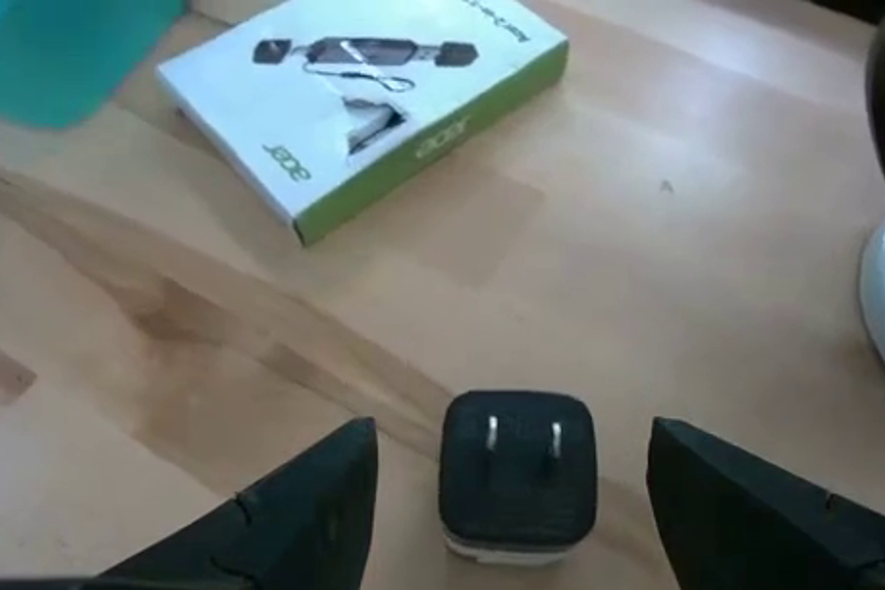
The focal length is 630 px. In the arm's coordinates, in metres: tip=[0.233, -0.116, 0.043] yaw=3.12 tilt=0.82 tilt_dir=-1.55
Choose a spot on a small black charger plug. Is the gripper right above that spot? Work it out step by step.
Small black charger plug: at (515, 490)
Going straight down, the gripper lands at: (523, 474)
Error right in the image ≈ -0.001 m
Error up in the image ≈ -0.003 m
Image right, in the arm's axes = (cos(yaw), sin(yaw)) = (cos(3.12), sin(3.12)) = (-1.000, 0.022)
Image up, in the arm's axes = (-sin(yaw), cos(yaw)) = (-0.022, -1.000)
Move = error right × image right + error up × image up = -0.001 × (-1.000, 0.022) + (-0.003) × (-0.022, -1.000) = (0.001, 0.003) m
Target = tip + move = (0.233, -0.116) + (0.001, 0.003) = (0.234, -0.113) m
Length of the move = √(0.001² + 0.003²) = 0.003 m
Lined up (within 0.02 m)? 0.003 < 0.02, so yes
